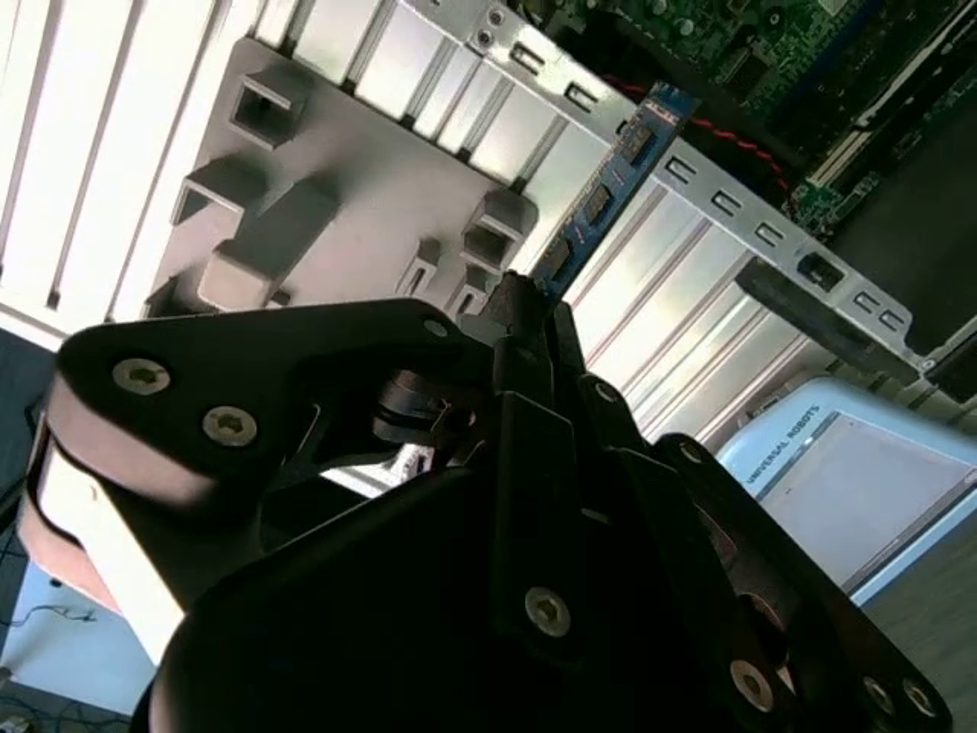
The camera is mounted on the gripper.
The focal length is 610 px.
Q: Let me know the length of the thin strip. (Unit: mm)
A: 56
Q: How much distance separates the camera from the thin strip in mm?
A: 151
